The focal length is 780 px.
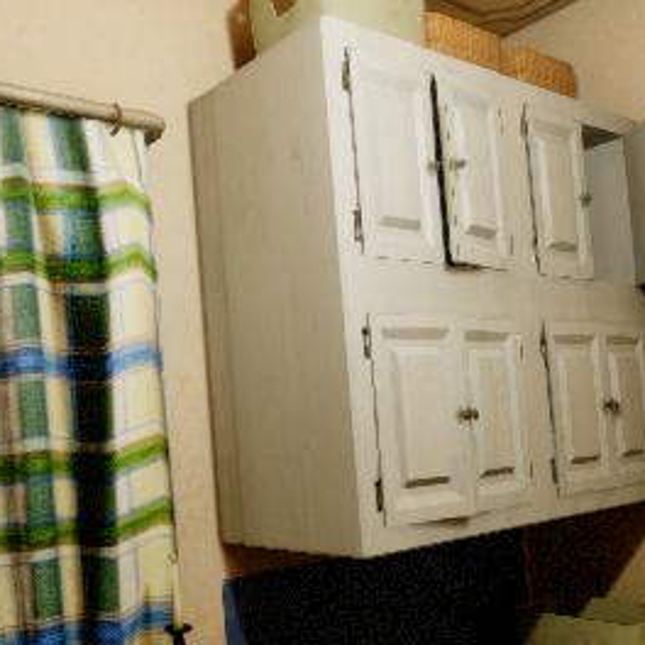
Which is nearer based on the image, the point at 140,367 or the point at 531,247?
the point at 140,367

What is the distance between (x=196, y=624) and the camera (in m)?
1.81

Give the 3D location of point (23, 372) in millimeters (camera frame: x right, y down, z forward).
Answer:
(-613, 102, 1509)

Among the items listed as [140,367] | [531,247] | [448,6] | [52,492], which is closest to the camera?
[52,492]

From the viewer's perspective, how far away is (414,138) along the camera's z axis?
1.86 m

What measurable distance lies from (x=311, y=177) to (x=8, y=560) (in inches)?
40.2

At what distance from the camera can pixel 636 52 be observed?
2.70m

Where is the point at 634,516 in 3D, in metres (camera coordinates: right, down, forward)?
(0.92, 0.62, 2.60)

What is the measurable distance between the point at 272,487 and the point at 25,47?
1.14 m

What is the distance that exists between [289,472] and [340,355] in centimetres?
30

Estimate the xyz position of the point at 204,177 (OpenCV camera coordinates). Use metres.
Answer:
(-0.31, -0.36, 1.99)

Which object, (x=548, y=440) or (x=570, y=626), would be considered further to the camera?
(x=570, y=626)

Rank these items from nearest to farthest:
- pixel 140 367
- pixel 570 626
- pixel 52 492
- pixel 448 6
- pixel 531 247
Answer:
1. pixel 52 492
2. pixel 140 367
3. pixel 531 247
4. pixel 570 626
5. pixel 448 6

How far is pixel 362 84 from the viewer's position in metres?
1.79

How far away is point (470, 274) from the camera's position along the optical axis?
1958mm

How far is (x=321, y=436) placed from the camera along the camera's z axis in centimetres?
167

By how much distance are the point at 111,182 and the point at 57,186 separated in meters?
0.12

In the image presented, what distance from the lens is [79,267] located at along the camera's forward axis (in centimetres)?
164

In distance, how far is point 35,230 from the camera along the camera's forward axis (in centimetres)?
160

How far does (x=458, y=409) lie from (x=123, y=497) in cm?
76

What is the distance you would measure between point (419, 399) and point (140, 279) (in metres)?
0.65

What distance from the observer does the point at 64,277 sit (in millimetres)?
1647

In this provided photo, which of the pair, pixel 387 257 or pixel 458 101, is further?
pixel 458 101
